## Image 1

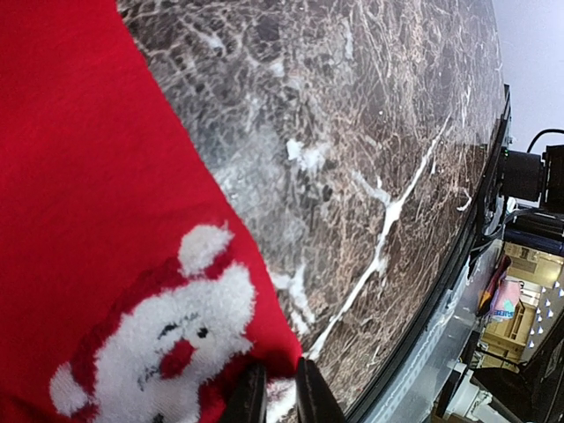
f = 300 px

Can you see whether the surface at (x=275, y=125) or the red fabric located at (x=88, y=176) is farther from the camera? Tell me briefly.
the surface at (x=275, y=125)
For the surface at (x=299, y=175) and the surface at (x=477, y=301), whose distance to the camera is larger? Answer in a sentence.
The surface at (x=477, y=301) is more distant.
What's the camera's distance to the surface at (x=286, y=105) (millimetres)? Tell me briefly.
84 millimeters.
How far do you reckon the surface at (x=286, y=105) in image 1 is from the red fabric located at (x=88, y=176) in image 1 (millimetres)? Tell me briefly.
~57 millimeters
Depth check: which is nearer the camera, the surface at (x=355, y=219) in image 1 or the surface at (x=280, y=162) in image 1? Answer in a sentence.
The closer one is the surface at (x=280, y=162) in image 1.
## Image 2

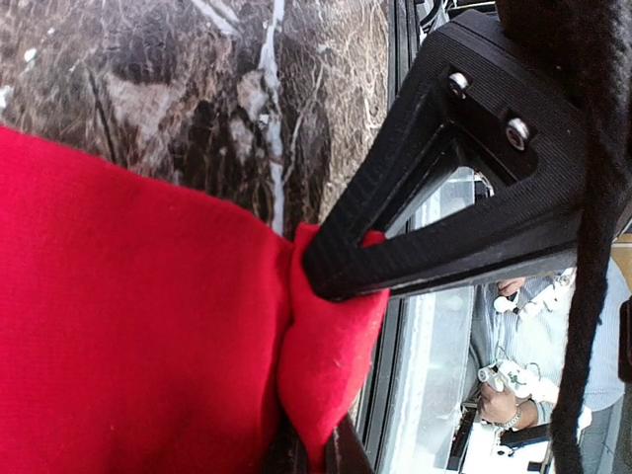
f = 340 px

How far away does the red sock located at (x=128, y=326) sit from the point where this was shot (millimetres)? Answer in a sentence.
The camera is 51 millimeters from the red sock located at (x=128, y=326).
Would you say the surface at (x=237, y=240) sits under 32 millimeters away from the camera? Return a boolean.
false
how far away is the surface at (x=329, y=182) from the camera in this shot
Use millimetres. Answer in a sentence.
The surface at (x=329, y=182) sits about 118 millimeters away.
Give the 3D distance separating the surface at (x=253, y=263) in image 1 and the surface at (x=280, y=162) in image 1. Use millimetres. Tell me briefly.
30 millimeters or so.
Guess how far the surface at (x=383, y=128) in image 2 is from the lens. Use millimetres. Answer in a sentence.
The surface at (x=383, y=128) in image 2 sits about 84 millimeters away.
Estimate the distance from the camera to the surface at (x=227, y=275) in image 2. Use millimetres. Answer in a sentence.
I'd estimate 70 millimeters.
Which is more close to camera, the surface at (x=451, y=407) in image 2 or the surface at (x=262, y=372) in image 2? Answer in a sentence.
I'd say the surface at (x=262, y=372) in image 2.
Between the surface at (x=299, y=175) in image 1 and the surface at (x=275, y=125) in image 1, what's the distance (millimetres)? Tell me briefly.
Roughly 18 millimeters.
